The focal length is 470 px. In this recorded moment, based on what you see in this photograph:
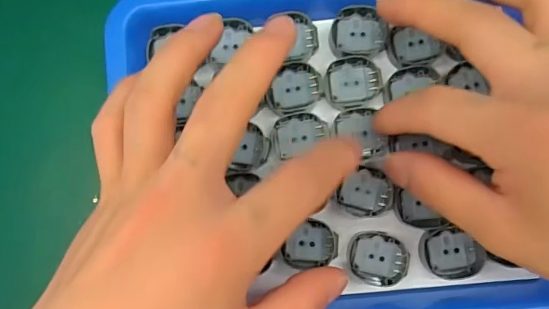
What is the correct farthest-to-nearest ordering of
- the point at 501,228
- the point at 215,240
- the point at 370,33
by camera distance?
the point at 370,33, the point at 501,228, the point at 215,240

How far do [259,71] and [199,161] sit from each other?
42mm

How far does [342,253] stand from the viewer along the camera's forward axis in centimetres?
23.3

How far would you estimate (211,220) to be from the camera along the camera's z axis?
154mm

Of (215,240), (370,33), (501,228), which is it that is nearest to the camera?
(215,240)

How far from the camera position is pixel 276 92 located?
0.780ft

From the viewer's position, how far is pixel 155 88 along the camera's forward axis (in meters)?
0.17

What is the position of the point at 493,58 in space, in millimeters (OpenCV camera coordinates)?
(83, -36, 177)

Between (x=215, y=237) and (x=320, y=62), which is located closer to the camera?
(x=215, y=237)

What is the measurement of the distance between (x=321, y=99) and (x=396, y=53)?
4.4 centimetres

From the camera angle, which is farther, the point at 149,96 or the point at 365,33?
the point at 365,33

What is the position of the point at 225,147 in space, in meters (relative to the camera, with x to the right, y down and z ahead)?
(-0.018, -0.003, 0.169)

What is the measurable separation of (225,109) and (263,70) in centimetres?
2.3

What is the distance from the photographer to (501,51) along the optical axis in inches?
6.90

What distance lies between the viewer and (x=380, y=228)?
0.780 ft

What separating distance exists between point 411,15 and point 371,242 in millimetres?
107

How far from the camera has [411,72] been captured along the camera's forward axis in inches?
9.31

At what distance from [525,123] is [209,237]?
0.357ft

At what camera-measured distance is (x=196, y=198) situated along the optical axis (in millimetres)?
158

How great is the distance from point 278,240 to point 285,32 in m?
0.08

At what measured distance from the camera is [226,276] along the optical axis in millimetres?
154

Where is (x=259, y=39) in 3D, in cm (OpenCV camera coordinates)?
(-0.6, -4.4, 17.9)

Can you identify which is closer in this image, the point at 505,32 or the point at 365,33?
the point at 505,32
